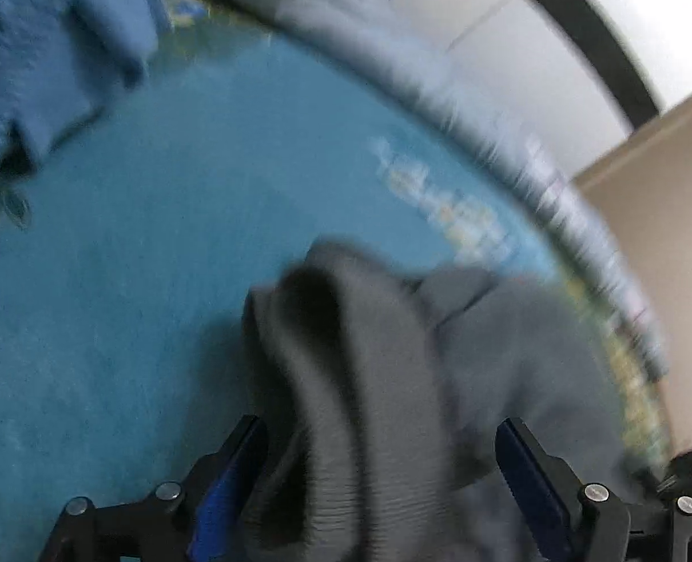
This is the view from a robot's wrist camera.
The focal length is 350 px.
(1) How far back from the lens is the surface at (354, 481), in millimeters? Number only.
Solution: 79
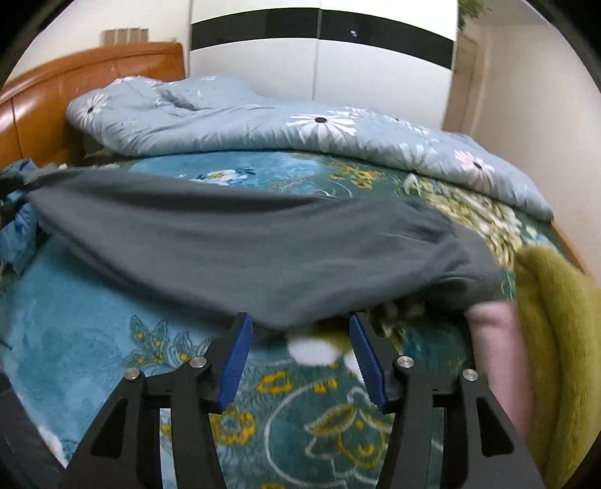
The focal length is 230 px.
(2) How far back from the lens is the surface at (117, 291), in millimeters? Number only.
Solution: 206
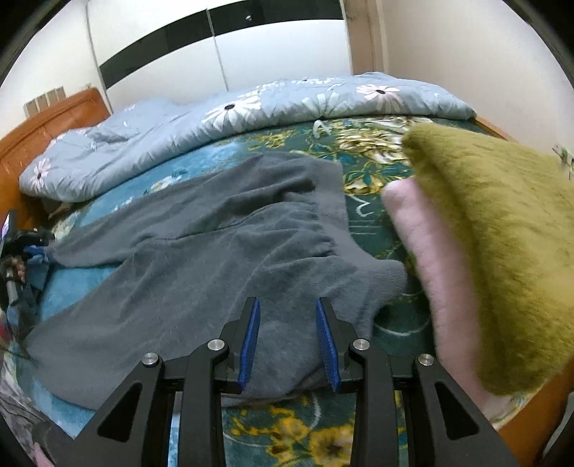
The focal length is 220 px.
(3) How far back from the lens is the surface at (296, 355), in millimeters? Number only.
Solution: 128
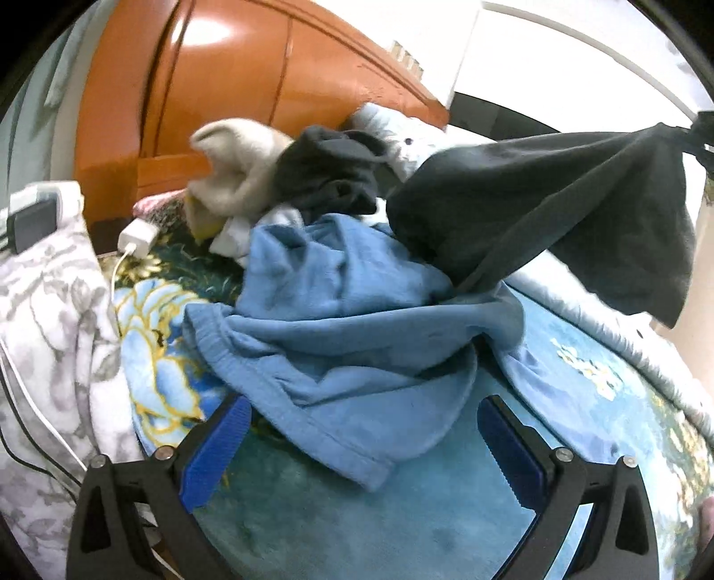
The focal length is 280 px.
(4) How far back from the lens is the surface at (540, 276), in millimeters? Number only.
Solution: 564
